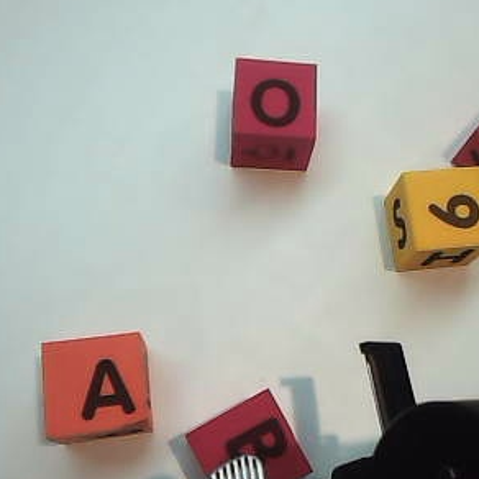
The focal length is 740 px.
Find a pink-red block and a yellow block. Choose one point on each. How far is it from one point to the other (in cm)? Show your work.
Pink-red block: pixel (274, 91), depth ≈ 45.0 cm
Yellow block: pixel (438, 209), depth ≈ 44.4 cm
Offset in the image plane ≈ 12.2 cm
Depth offset = 45.0 − 44.4 = 0.6 cm
Total distance = √(offset in the image plane² + depth offset²) = √(12.2² + 0.6²) = 12.2 cm
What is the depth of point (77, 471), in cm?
43.0
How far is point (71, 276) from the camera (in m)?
0.458
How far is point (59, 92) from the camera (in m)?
0.489
